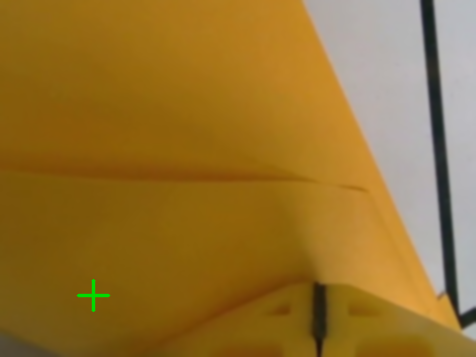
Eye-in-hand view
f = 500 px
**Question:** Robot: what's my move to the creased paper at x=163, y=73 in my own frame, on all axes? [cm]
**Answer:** The TCP reaches the creased paper at x=163, y=73 after a tool-frame translation of 2.5 centimetres left, 4.5 centimetres up and 0.4 centimetres forward.

